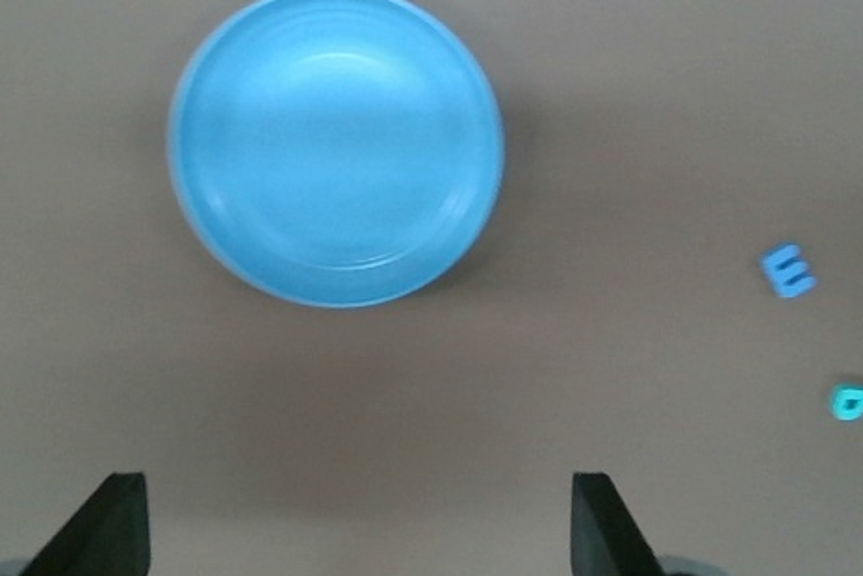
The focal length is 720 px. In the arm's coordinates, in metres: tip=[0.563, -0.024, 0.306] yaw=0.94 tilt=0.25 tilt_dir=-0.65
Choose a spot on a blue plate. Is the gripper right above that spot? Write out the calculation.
Blue plate: pixel (336, 147)
Where the gripper would land: (391, 155)
Error right in the picture ≈ -0.034 m
Error up in the picture ≈ 0.005 m
Picture right, in the arm's axes = (cos(yaw), sin(yaw)) = (cos(0.94), sin(0.94)) = (0.590, 0.808)
Picture up, in the arm's axes = (-sin(yaw), cos(yaw)) = (-0.808, 0.590)
Move = error right × picture right + error up × picture up = -0.034 × (0.590, 0.808) + 0.005 × (-0.808, 0.590) = (-0.024, -0.025) m
New position = tip + move = (0.563, -0.024) + (-0.024, -0.025) = (0.539, -0.049) m
Length of the move = √((-0.024)² + (-0.025)²) = 0.035 m
Lined up (within 0.02 m)? 0.035 ≥ 0.02, so no
